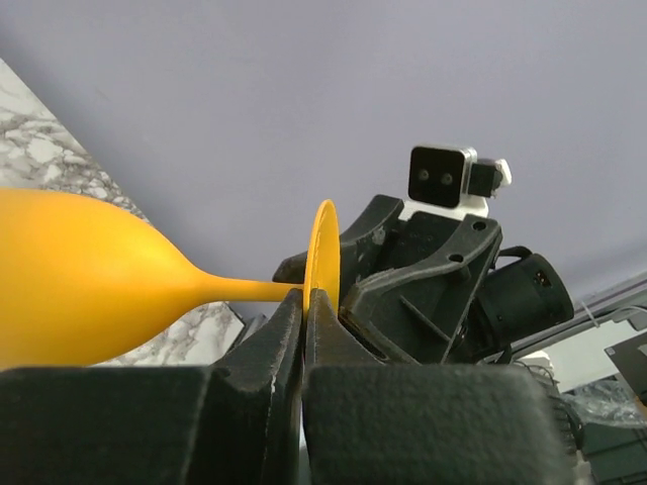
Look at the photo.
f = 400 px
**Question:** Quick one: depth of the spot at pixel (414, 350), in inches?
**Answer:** It's 8.0 inches away.

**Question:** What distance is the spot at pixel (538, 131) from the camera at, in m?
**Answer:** Roughly 0.553 metres from the viewpoint.

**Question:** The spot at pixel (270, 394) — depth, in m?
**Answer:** The camera is 0.063 metres from the spot at pixel (270, 394).

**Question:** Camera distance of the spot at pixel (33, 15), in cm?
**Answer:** It's about 64.0 centimetres away.

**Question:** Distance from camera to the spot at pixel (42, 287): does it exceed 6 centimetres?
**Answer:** yes

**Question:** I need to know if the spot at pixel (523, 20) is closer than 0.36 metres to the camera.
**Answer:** no

